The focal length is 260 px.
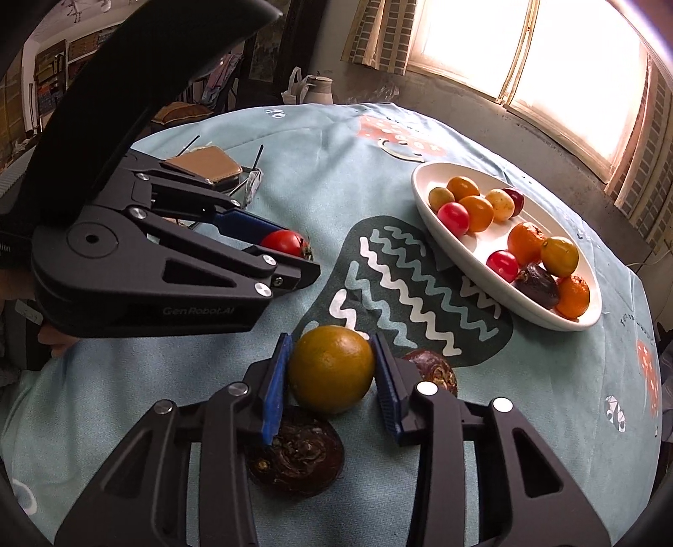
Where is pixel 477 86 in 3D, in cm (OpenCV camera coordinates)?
(59.7, -78.2, 73.5)

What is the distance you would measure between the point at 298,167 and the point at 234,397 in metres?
0.237

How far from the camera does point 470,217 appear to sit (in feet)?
0.688

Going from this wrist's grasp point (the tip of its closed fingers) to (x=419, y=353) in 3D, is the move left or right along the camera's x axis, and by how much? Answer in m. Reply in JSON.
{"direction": "right", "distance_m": 0.042}

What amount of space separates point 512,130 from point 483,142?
152mm

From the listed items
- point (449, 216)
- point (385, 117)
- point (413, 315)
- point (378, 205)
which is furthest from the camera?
point (385, 117)

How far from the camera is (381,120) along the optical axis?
41.7cm

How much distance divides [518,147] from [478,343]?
3.489ft

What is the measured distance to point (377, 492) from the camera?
84 millimetres

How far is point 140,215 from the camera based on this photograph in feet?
0.232

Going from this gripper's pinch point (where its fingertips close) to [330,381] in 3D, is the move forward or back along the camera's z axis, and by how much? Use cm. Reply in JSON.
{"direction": "back", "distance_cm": 3.6}

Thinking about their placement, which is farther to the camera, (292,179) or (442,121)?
(442,121)

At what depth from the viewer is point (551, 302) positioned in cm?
15.5

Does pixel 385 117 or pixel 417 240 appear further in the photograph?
pixel 385 117

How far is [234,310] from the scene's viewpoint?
8.0cm

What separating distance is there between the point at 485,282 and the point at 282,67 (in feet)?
5.121

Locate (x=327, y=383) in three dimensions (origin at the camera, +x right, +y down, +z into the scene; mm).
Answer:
(-2, 42, 93)

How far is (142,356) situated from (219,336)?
0.157 ft

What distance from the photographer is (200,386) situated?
106 mm

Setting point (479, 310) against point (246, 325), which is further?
point (479, 310)

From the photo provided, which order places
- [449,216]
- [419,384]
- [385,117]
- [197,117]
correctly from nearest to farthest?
[419,384], [449,216], [385,117], [197,117]

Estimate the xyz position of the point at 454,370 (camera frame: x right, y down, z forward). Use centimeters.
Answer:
(7.3, 5.7, 13.5)

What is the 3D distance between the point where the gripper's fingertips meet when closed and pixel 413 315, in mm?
59

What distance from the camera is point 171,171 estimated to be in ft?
0.389

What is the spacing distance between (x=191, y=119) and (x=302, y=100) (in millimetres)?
958

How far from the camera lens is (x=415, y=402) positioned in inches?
2.82

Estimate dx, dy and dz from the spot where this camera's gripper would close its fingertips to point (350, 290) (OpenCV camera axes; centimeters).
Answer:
(1.0, -2.7, 3.2)
